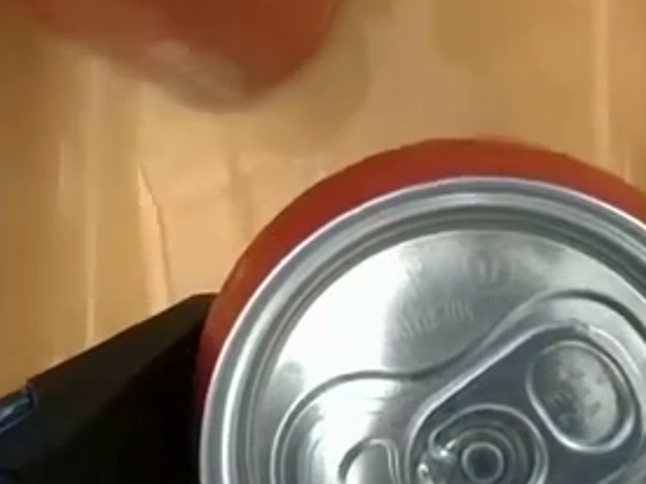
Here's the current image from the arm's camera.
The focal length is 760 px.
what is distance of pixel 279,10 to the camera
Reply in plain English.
Close to 6.1 inches.
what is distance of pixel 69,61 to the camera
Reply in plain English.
Close to 7.9 inches.
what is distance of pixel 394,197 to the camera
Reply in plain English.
Close to 2.9 inches.
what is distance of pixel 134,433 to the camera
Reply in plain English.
Close to 3.2 inches.
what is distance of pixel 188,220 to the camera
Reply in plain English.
Close to 7.9 inches.
